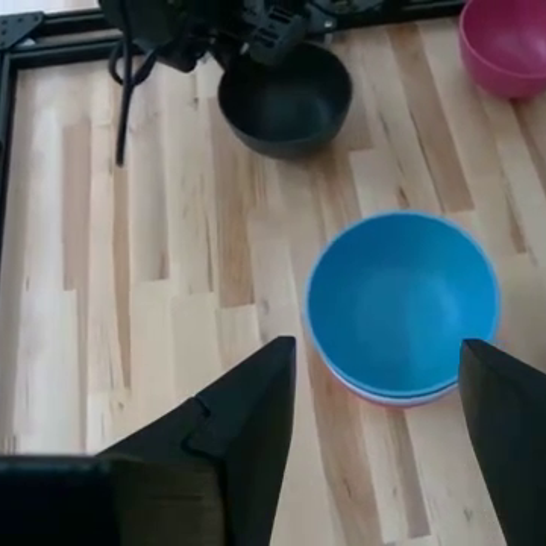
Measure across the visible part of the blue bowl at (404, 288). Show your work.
Real span ≈ 15.1 cm
Opposite edges: (340, 376), (461, 230)
Span in the image = √((461 − 340)² + (376 − 230)²) = 190 px
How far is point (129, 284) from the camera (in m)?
0.538
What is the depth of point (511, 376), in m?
0.083
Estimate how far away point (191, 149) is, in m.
0.607
